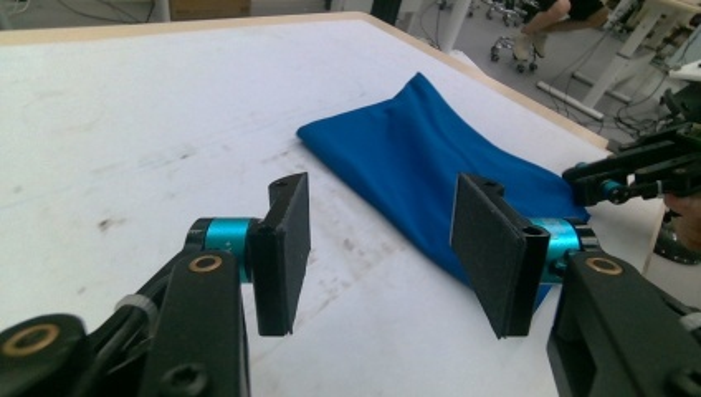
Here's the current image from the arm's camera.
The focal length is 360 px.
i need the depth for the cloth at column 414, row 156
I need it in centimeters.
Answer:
Approximately 32.5 centimeters.
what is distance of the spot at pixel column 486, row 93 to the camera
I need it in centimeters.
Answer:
The depth is 50.0 centimeters.
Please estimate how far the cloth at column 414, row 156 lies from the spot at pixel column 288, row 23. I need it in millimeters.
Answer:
Just about 327 millimeters.
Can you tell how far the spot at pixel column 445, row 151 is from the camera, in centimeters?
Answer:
The camera is 34.0 centimeters from the spot at pixel column 445, row 151.
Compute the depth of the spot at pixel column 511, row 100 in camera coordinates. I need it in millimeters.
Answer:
The camera is 505 millimeters from the spot at pixel column 511, row 100.
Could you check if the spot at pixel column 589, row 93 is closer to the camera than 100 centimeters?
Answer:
No
